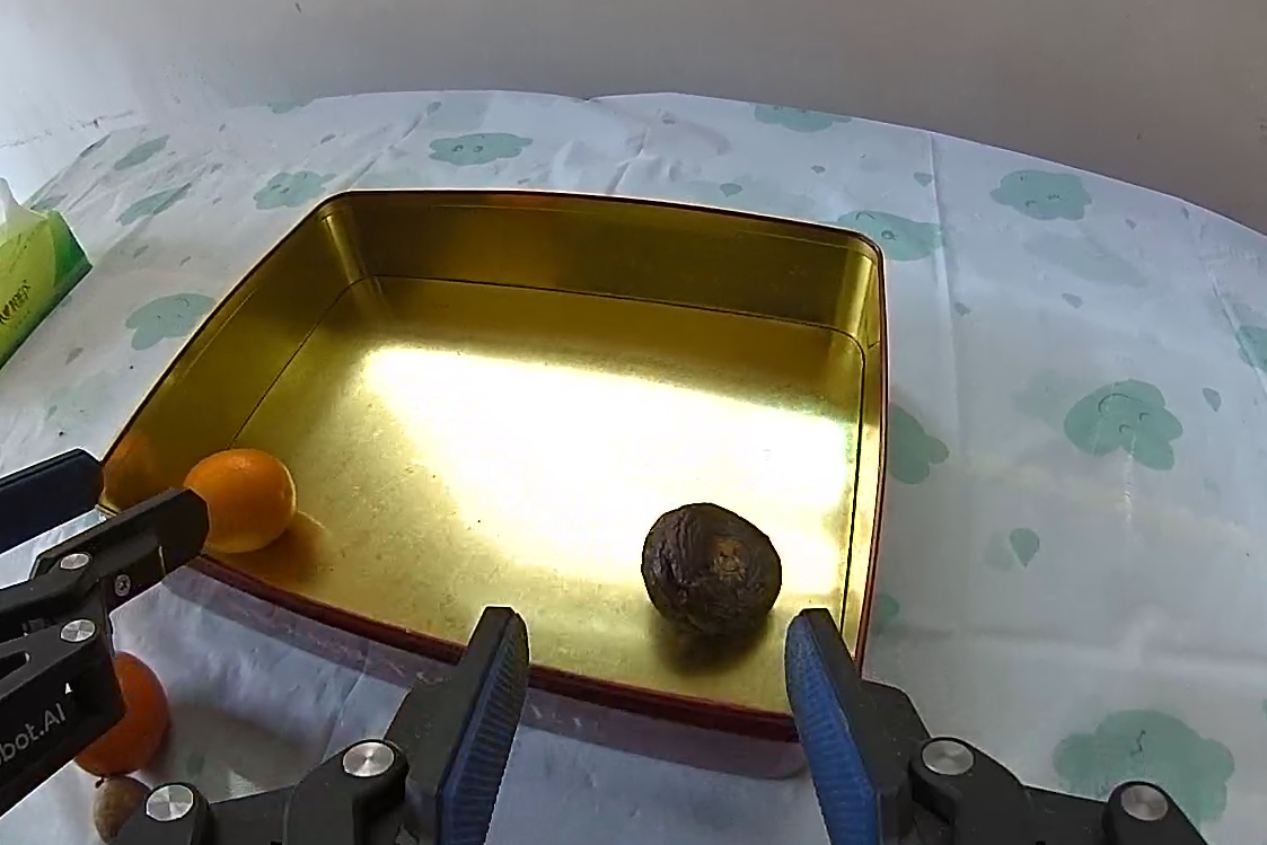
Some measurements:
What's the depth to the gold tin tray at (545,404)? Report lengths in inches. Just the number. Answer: 9.9
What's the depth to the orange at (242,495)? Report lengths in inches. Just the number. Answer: 7.7
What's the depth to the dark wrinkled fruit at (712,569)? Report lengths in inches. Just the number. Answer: 7.0
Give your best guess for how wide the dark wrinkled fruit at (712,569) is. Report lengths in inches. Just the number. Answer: 1.5
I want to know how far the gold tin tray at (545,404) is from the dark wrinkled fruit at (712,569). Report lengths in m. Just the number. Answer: 0.104
